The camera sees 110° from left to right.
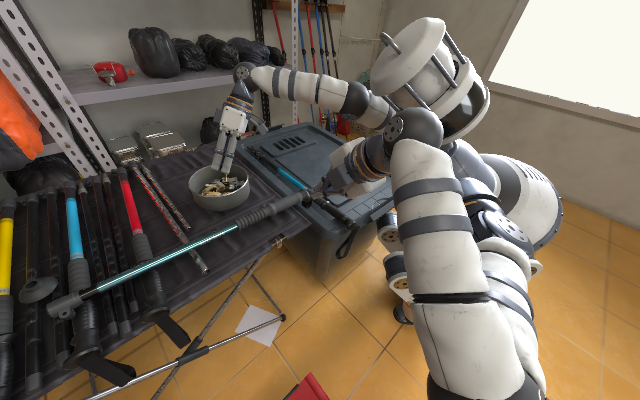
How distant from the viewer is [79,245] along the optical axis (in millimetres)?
487

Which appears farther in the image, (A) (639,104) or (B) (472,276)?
(A) (639,104)

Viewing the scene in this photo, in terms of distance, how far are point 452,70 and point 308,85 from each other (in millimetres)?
295

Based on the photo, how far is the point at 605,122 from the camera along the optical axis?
1.379 meters

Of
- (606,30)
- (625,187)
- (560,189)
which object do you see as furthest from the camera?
(560,189)

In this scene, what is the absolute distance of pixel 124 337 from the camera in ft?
1.276

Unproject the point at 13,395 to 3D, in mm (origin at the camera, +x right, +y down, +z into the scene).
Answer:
(-441, 281, 326)

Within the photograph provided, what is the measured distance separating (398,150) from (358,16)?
2.144 meters

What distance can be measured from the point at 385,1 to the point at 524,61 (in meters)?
1.192

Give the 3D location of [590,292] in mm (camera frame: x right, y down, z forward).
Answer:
(1314, 449, 1101)

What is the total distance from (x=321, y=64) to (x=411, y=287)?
2.003 meters

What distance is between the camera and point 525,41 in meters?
1.475

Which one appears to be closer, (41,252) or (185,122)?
(41,252)

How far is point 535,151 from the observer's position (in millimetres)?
1668

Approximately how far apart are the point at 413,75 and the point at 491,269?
0.306 metres

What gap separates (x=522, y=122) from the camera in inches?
65.12

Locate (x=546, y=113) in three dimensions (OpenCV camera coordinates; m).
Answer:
(1.545, -0.590, 1.546)

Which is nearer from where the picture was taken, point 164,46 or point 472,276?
point 472,276

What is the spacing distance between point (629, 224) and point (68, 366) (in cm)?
265.4

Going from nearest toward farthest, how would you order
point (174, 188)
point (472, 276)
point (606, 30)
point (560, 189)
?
point (472, 276) → point (174, 188) → point (606, 30) → point (560, 189)

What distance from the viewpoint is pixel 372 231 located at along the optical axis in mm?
1017

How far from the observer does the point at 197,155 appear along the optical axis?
824 millimetres

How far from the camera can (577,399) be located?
0.785 m
